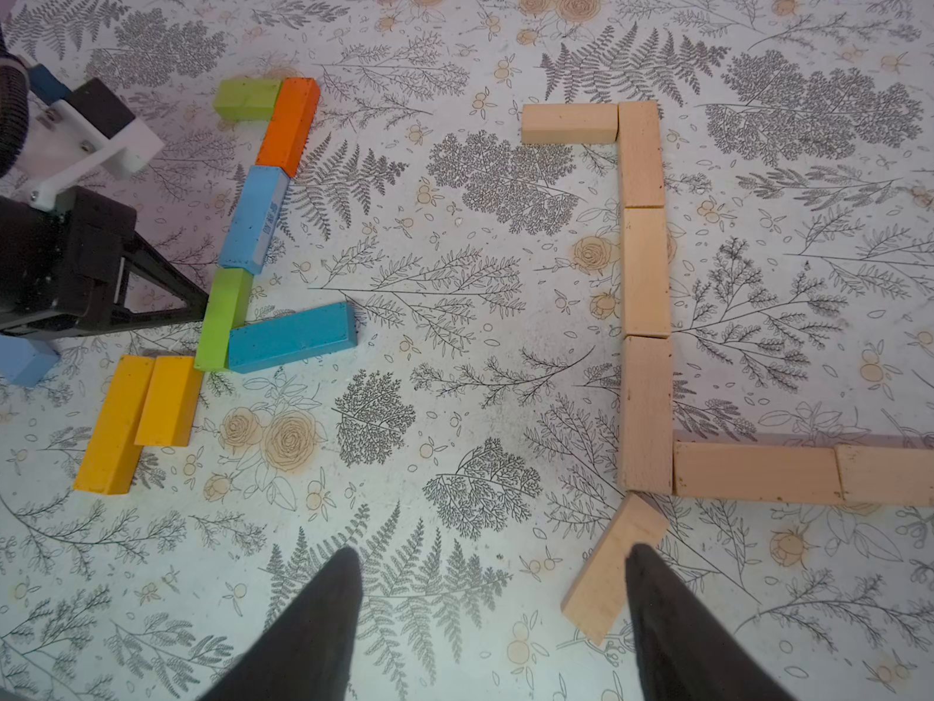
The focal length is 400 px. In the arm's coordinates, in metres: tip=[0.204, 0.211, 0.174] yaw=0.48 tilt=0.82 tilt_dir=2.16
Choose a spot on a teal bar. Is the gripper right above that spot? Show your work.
Teal bar: pixel (292, 336)
Going straight down, the gripper lands at: (521, 529)
Error right in the picture ≈ -0.162 m
Error up in the picture ≈ 0.118 m
Picture right, in the arm's axes = (cos(yaw), sin(yaw)) = (cos(0.48), sin(0.48)) = (0.887, 0.462)
Picture up, in the arm's axes = (-sin(yaw), cos(yaw)) = (-0.462, 0.887)
Move = error right × picture right + error up × picture up = -0.162 × (0.887, 0.462) + 0.118 × (-0.462, 0.887) = (-0.198, 0.030) m
New position = tip + move = (0.204, 0.211) + (-0.198, 0.030) = (0.006, 0.241) m
Distance to move = √((-0.198)² + 0.030²) = 0.200 m
Lined up (within 0.02 m)? 0.200 ≥ 0.02, so no
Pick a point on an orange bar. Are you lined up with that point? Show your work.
Orange bar: pixel (290, 124)
Going straight down, the gripper lands at: (521, 529)
Error right in the picture ≈ -0.194 m
Error up in the picture ≈ 0.299 m
Picture right, in the arm's axes = (cos(yaw), sin(yaw)) = (cos(0.48), sin(0.48)) = (0.887, 0.462)
Picture up, in the arm's axes = (-sin(yaw), cos(yaw)) = (-0.462, 0.887)
Move = error right × picture right + error up × picture up = -0.194 × (0.887, 0.462) + 0.299 × (-0.462, 0.887) = (-0.310, 0.176) m
New position = tip + move = (0.204, 0.211) + (-0.310, 0.176) = (-0.106, 0.387) m
Distance to move = √((-0.310)² + 0.176²) = 0.356 m
Lined up (within 0.02 m)? 0.356 ≥ 0.02, so no
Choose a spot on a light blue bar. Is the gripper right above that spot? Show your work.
Light blue bar: pixel (255, 221)
Going straight down, the gripper lands at: (521, 529)
Error right in the picture ≈ -0.209 m
Error up in the picture ≈ 0.210 m
Picture right, in the arm's axes = (cos(yaw), sin(yaw)) = (cos(0.48), sin(0.48)) = (0.887, 0.462)
Picture up, in the arm's axes = (-sin(yaw), cos(yaw)) = (-0.462, 0.887)
Move = error right × picture right + error up × picture up = -0.209 × (0.887, 0.462) + 0.210 × (-0.462, 0.887) = (-0.282, 0.090) m
New position = tip + move = (0.204, 0.211) + (-0.282, 0.090) = (-0.078, 0.301) m
Distance to move = √((-0.282)² + 0.090²) = 0.296 m
Lined up (within 0.02 m)? 0.296 ≥ 0.02, so no
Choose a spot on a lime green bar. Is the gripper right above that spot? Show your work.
Lime green bar: pixel (226, 317)
Going straight down, the gripper lands at: (521, 529)
Error right in the picture ≈ -0.218 m
Error up in the picture ≈ 0.134 m
Picture right, in the arm's axes = (cos(yaw), sin(yaw)) = (cos(0.48), sin(0.48)) = (0.887, 0.462)
Picture up, in the arm's axes = (-sin(yaw), cos(yaw)) = (-0.462, 0.887)
Move = error right × picture right + error up × picture up = -0.218 × (0.887, 0.462) + 0.134 × (-0.462, 0.887) = (-0.255, 0.018) m
New position = tip + move = (0.204, 0.211) + (-0.255, 0.018) = (-0.051, 0.229) m
Distance to move = √((-0.255)² + 0.018²) = 0.256 m
Lined up (within 0.02 m)? 0.256 ≥ 0.02, so no
